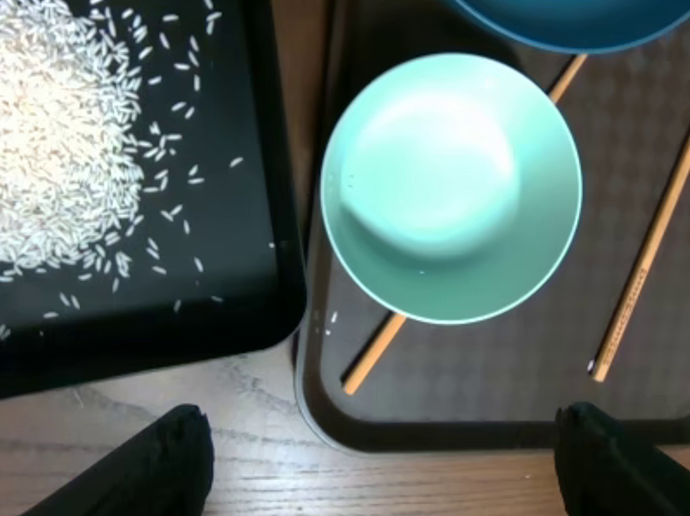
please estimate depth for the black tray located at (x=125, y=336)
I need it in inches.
10.6
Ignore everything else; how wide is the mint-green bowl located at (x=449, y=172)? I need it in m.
0.120
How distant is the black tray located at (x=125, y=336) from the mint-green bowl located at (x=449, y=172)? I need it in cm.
18.0
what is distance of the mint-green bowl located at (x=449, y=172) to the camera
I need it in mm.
294
